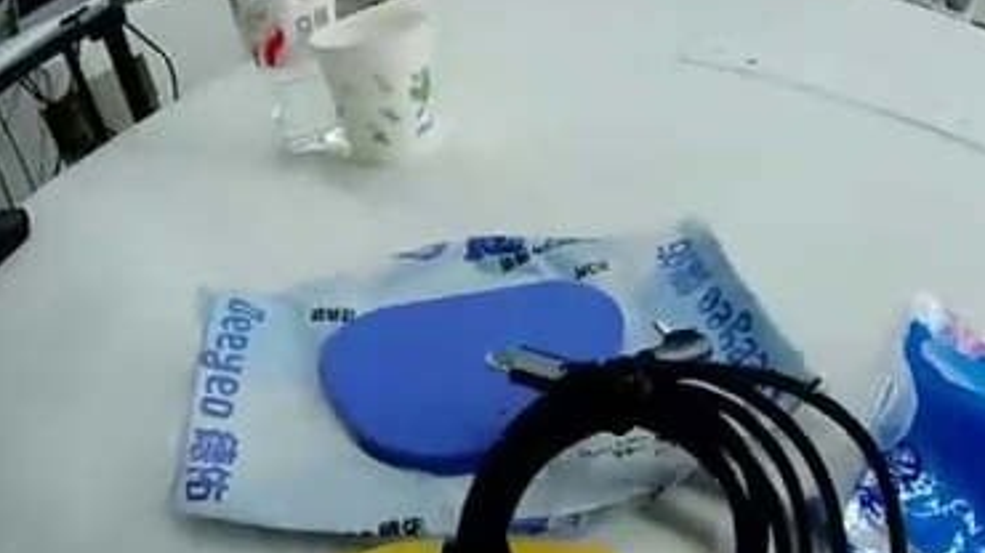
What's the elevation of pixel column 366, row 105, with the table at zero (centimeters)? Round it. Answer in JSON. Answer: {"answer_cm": 4}
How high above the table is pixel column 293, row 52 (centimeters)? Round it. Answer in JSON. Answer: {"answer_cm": 7}
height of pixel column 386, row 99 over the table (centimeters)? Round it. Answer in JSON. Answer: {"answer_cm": 4}
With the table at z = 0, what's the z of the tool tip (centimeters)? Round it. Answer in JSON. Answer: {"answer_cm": 3}
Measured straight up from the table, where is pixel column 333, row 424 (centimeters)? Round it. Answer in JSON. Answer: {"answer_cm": 0}
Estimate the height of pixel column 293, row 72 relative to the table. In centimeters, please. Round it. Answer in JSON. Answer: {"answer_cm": 6}
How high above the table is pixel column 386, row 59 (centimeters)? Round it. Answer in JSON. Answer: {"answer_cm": 7}
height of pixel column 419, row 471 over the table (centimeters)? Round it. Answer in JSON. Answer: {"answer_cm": 0}
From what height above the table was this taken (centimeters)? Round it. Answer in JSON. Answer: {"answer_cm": 16}
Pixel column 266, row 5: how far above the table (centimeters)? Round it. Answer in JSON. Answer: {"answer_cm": 11}
